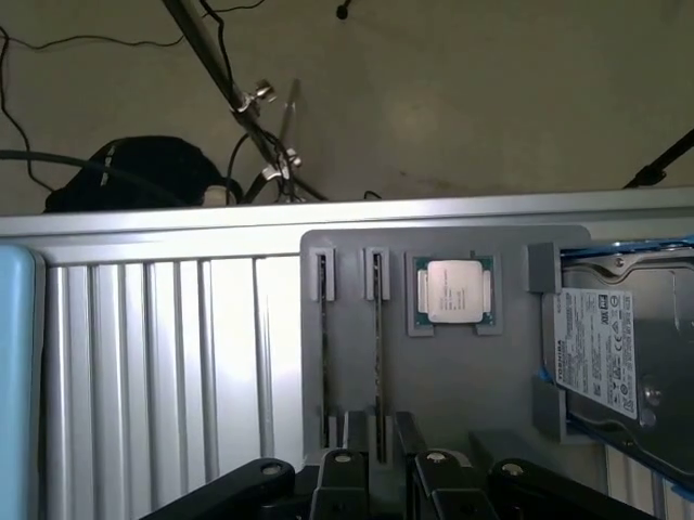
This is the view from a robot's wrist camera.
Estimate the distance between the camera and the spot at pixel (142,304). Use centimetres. about 30.4 cm
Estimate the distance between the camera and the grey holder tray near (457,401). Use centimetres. about 29.7 cm
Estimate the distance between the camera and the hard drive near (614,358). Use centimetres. about 21.7 cm
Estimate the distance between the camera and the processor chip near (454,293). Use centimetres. about 28.6 cm
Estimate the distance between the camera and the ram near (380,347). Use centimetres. about 29.2 cm
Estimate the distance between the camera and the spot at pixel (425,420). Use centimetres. about 29.6 cm
